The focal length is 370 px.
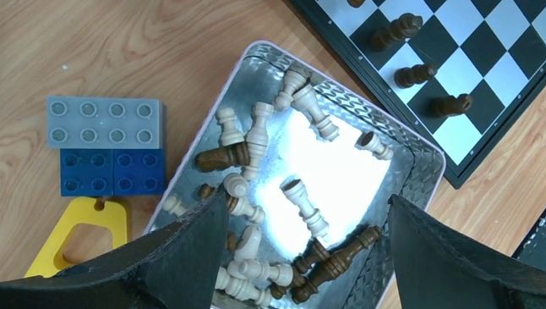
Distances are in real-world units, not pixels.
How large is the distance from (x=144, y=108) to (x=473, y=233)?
303 millimetres

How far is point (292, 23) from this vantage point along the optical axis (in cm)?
29.4

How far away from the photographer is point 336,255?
0.288 m

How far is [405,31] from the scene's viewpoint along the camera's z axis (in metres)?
0.240

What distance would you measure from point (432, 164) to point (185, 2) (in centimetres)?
22.6

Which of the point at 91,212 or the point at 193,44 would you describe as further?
the point at 193,44

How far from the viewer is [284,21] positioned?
0.293 metres

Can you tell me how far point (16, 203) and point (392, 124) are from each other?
0.888 feet

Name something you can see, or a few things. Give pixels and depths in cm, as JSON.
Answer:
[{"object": "metal tin", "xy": [422, 180], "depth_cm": 28.8}]

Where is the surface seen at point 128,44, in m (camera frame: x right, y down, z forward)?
(-0.103, -0.079, 0.275)

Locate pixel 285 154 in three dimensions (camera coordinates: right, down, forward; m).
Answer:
(0.011, 0.000, 0.294)

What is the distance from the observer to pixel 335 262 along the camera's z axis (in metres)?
0.285

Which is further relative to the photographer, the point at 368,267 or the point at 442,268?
the point at 368,267

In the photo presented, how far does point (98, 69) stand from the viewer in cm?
27.3

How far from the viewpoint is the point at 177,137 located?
283 millimetres

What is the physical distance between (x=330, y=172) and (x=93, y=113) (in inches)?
6.87

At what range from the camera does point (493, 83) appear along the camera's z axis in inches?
11.89

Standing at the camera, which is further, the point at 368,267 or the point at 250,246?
the point at 368,267
